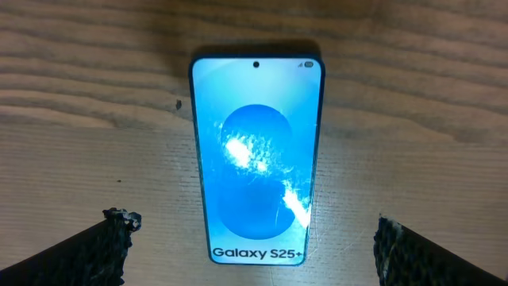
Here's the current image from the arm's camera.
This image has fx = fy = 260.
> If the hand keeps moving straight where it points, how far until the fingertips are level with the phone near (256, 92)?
Roughly 0.075 m.
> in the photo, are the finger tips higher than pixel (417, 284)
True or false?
True.
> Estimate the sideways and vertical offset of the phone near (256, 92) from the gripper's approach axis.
Right by 0.001 m and up by 0.033 m.
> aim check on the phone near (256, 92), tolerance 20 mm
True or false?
False.
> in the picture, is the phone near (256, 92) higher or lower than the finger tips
Higher.
